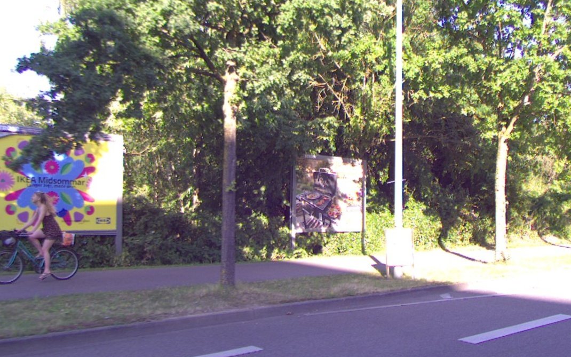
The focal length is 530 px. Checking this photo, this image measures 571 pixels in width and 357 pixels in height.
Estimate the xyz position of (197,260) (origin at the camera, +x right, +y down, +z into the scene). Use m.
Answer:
(-2.64, 2.37, 15.78)

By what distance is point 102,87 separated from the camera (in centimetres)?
756

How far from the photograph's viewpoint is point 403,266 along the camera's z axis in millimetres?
12745

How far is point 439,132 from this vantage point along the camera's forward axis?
2337 centimetres

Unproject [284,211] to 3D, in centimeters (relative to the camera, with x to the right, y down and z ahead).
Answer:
(-4, 138, 2309)

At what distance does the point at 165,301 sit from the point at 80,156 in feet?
27.0

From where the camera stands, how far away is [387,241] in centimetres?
1280

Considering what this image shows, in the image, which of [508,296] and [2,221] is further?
[2,221]

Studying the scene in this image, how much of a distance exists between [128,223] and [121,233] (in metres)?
0.38

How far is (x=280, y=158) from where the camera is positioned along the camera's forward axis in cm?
1827

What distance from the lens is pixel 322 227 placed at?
20205 mm

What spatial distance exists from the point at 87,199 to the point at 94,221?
0.63 meters

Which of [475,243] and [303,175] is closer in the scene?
[303,175]

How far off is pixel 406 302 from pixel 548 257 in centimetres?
1186

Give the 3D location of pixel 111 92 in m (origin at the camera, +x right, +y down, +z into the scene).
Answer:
(-2.87, -1.37, 8.91)

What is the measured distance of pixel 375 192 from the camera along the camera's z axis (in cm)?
2485

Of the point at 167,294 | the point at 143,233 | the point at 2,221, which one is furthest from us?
the point at 143,233

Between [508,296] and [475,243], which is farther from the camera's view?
[475,243]

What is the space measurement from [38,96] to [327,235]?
1435 centimetres

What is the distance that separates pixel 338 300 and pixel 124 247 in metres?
7.79

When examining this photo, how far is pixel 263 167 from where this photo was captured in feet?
73.3

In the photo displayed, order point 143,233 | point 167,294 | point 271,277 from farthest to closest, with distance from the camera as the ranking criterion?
point 143,233, point 271,277, point 167,294

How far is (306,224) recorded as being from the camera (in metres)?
19.7
